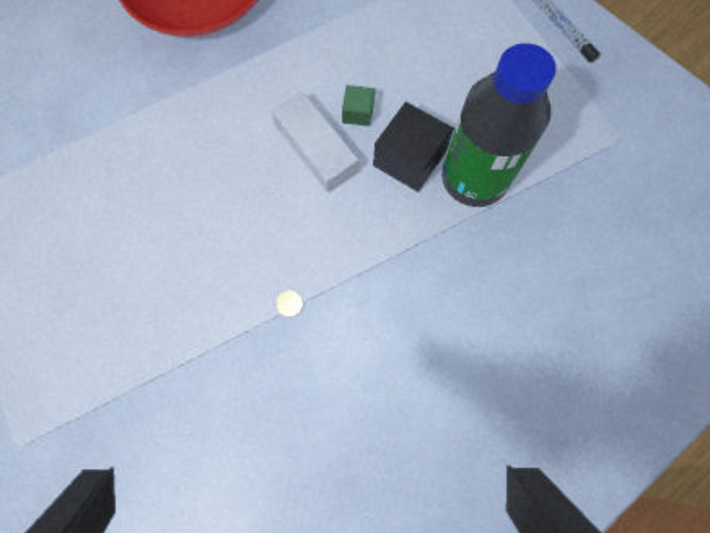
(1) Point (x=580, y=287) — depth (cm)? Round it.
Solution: 45 centimetres
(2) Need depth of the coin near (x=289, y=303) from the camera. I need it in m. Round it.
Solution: 0.44 metres
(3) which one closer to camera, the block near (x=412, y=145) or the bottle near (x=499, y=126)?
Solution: The bottle
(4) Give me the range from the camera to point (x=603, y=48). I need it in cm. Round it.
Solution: 50 centimetres
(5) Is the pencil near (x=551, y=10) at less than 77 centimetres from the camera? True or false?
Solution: True
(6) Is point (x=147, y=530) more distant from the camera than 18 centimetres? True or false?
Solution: True
